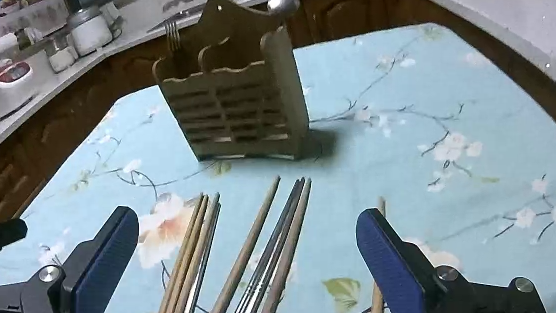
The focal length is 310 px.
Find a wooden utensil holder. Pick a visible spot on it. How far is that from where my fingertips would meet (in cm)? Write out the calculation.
Where the fingertips would meet: at (247, 210), depth ≈ 12.9 cm
Wooden utensil holder: at (232, 90), depth ≈ 31.6 cm
Ahead = object depth - fingertip depth = 31.6 - 12.9 = 18.7 cm
Right of the fingertips ≈ -1.5 cm
Down from the fingertips ≈ -7.2 cm
Distance = √(ahead² + right² + down²) = √(18.7² + (-1.5)² + (-7.2)²) = 20.1 cm
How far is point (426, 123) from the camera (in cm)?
30.2
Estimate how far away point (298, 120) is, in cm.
34.0
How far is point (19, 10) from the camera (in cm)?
160.5
